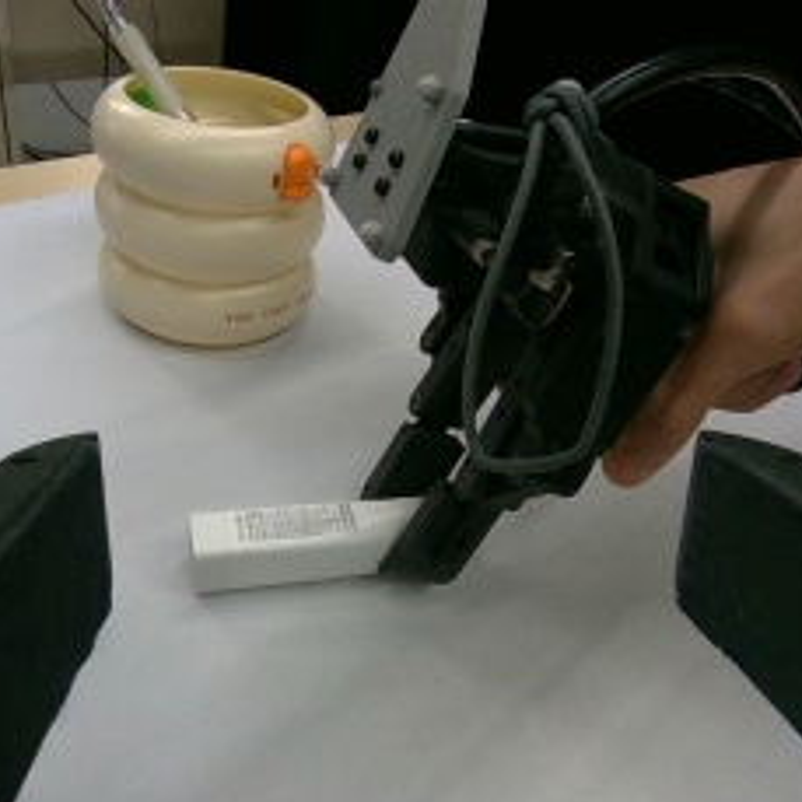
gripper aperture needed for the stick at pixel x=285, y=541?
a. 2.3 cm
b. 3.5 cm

a. 2.3 cm

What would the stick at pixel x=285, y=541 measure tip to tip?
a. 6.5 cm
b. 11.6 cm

a. 6.5 cm

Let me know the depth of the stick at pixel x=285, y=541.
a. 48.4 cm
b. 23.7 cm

b. 23.7 cm

